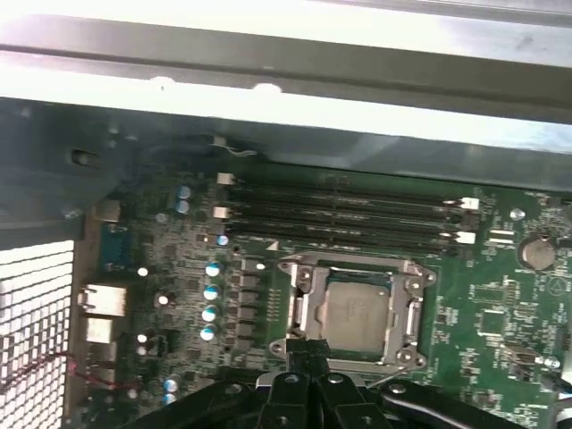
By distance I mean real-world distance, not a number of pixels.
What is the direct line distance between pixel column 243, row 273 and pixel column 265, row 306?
0.026 metres
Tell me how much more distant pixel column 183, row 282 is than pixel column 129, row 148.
0.051 metres
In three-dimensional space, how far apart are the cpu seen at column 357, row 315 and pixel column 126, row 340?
0.150 metres
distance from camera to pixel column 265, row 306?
0.233 metres
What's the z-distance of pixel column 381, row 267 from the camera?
0.230 metres
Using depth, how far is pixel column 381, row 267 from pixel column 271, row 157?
0.101 metres
